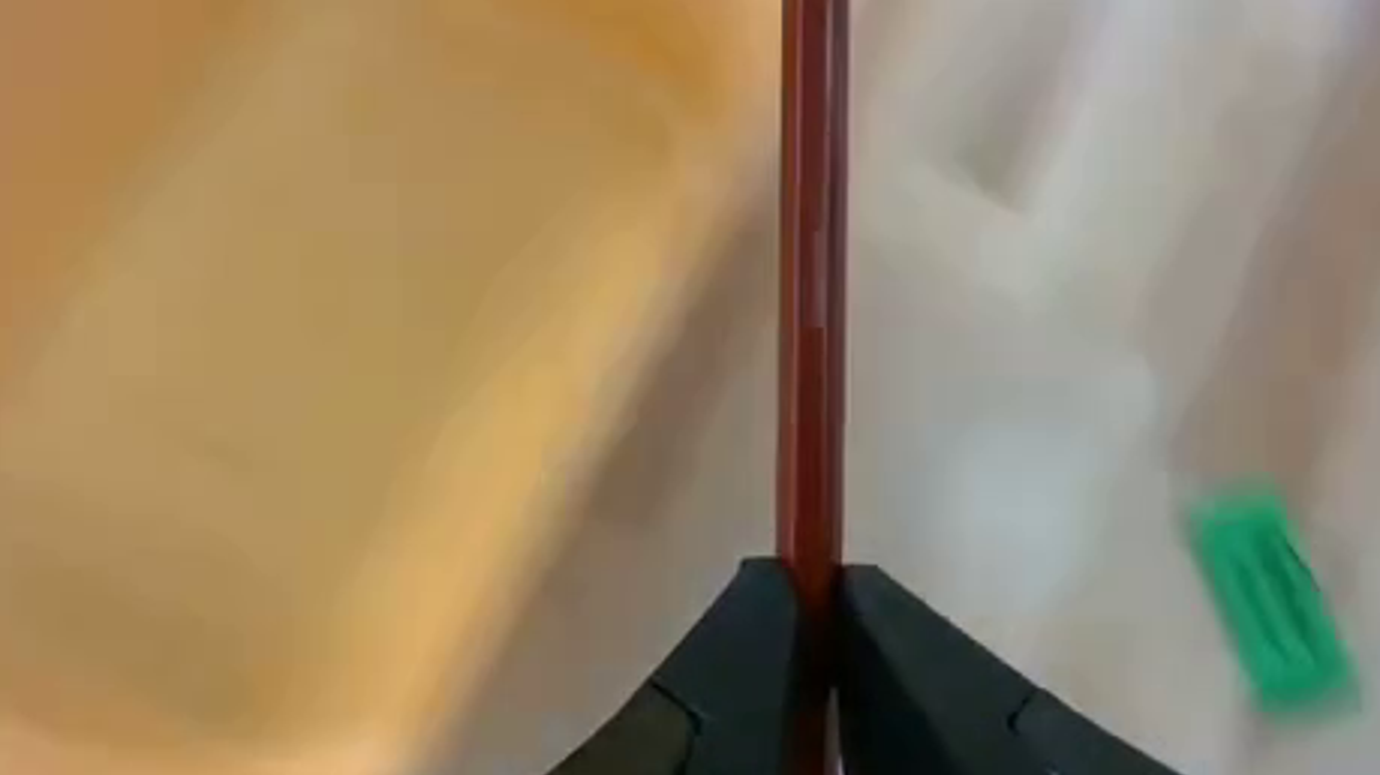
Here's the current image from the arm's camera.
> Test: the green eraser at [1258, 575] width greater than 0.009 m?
Yes.
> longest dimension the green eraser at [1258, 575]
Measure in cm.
Around 4.9 cm.
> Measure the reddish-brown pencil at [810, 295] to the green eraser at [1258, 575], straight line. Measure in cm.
Around 15.9 cm.
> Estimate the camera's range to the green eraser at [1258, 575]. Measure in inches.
Around 8.3 in.
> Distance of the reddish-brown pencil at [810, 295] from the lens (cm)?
Around 9.9 cm.
